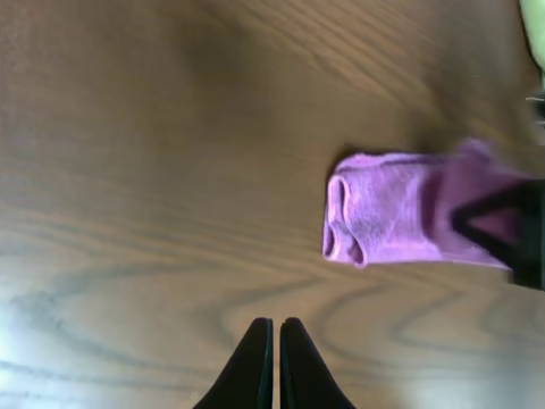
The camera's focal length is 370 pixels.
Distance from camera: which is greater, the surface at (224, 286) or the surface at (323, 177)?

The surface at (323, 177)

What's the distance to the cloth located at (407, 210) from the camera position?

346 millimeters

Let me know whether the surface at (430, 172) is farther from the camera than 700 millimeters.

No

I'd like to know which is nearer the camera: the surface at (372, 368) or the surface at (82, 77).

The surface at (82, 77)

From where this photo was taken, how far away is the surface at (411, 34)?

375 millimeters

Work out how far the surface at (49, 152) is from the camera's viewpoint.

228 millimeters

